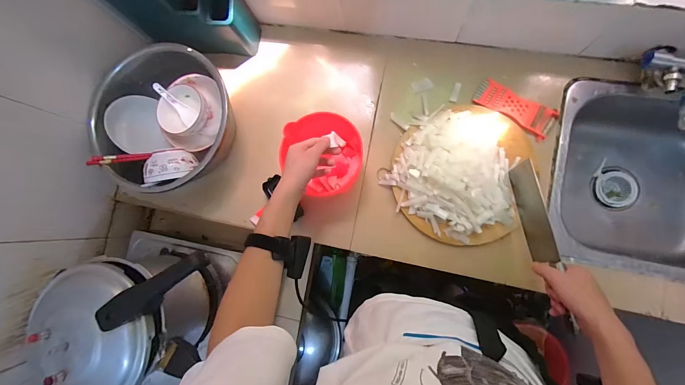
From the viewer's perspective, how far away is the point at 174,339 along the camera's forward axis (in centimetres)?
52.8

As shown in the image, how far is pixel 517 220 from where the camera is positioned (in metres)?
0.59

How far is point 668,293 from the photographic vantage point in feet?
1.86

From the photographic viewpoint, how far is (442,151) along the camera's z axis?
1.893ft

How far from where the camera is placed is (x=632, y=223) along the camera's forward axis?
0.71 m

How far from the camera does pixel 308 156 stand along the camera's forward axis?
0.51m

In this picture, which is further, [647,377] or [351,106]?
[351,106]

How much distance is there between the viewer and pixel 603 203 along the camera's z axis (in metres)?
0.73

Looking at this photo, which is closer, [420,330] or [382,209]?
[420,330]

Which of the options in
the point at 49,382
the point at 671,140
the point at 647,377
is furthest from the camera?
the point at 671,140

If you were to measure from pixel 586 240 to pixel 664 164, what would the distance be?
26.0 cm

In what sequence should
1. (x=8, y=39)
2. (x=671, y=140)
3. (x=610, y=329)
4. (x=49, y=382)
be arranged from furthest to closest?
(x=671, y=140) → (x=8, y=39) → (x=49, y=382) → (x=610, y=329)

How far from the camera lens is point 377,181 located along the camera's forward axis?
0.65 metres

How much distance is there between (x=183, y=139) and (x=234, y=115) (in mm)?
125

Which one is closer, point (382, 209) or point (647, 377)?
point (647, 377)

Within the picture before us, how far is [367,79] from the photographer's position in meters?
0.69

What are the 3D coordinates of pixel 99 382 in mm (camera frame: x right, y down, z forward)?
(-381, 297, 468)

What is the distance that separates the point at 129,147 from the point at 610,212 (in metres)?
1.11

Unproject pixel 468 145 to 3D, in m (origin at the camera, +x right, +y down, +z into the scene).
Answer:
(0.243, -0.091, 0.578)

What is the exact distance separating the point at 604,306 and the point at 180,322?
2.224 ft

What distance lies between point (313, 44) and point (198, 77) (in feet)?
0.90

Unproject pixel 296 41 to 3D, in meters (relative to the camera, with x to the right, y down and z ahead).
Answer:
(-0.110, -0.363, 0.718)

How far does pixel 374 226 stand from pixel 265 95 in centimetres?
38.3
